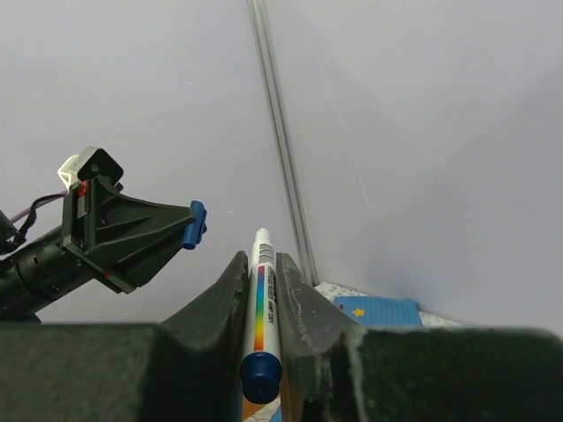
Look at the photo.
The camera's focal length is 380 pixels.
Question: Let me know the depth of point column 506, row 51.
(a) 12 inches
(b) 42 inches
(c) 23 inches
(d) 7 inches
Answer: c

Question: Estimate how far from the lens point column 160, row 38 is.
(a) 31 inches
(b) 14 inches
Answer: a

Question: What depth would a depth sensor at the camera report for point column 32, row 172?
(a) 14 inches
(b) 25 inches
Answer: b

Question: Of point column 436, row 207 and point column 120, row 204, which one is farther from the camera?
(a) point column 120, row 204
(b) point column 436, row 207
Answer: b

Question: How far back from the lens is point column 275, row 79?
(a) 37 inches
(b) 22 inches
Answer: a

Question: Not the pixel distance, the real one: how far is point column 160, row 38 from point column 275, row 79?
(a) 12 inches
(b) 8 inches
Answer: a

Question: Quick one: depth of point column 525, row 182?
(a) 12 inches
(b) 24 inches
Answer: b

